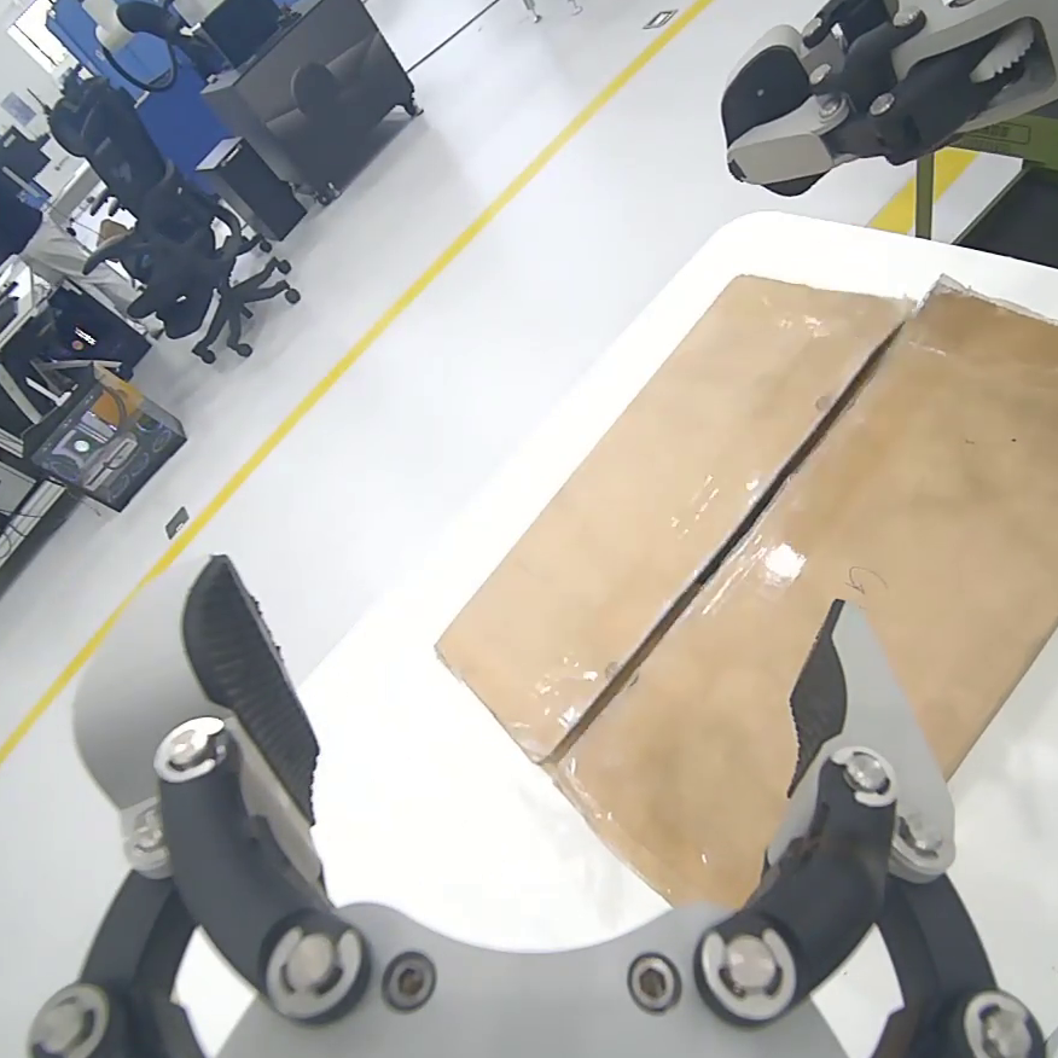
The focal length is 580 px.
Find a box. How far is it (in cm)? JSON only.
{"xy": [975, 470], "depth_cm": 24.3}
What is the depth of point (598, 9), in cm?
276.6
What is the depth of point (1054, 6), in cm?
14.0
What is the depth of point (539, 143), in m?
2.34
